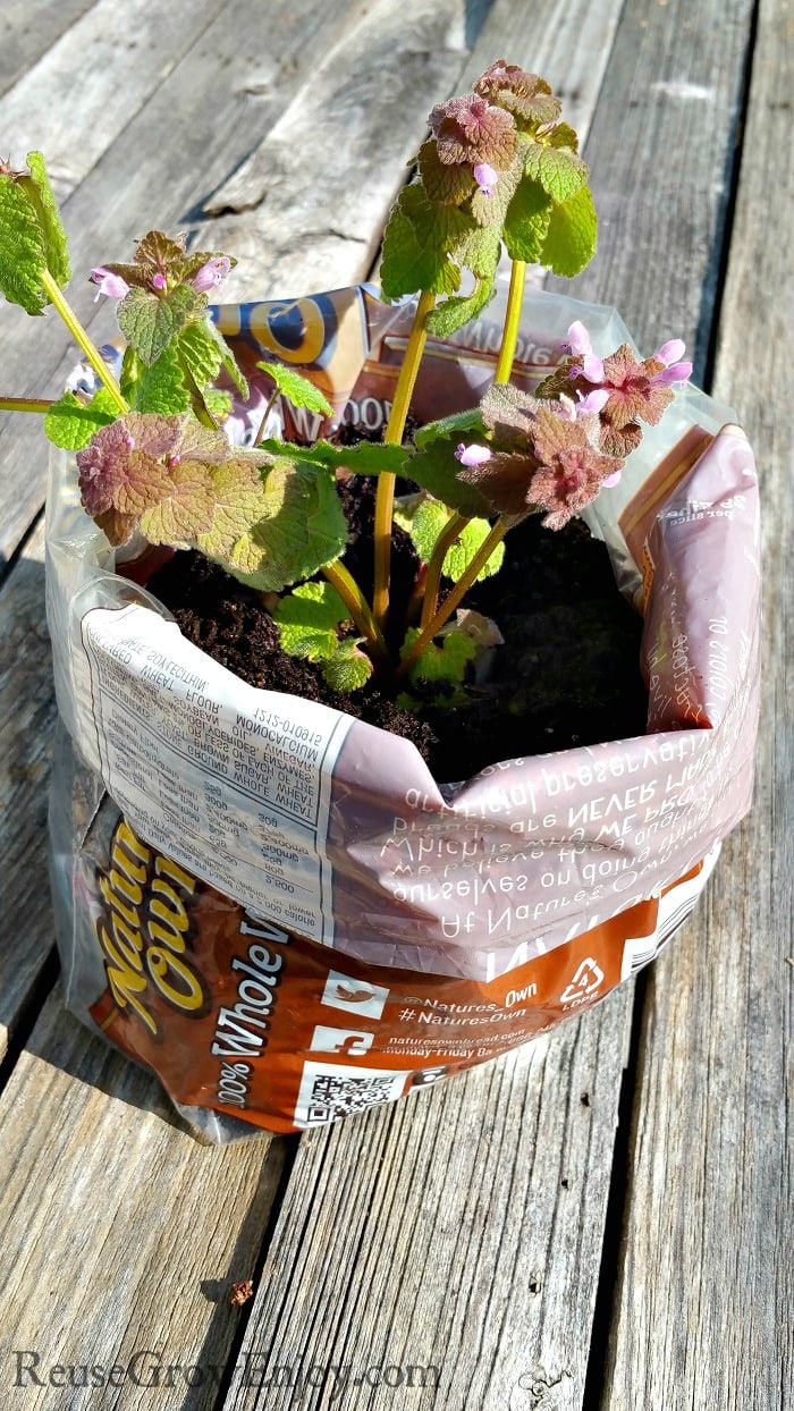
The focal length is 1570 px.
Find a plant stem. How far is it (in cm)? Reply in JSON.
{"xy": [395, 439], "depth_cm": 36.1}
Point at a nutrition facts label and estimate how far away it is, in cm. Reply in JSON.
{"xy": [213, 765], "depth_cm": 31.3}
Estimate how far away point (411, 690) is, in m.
0.372
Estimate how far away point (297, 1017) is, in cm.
35.4
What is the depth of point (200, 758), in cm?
31.5
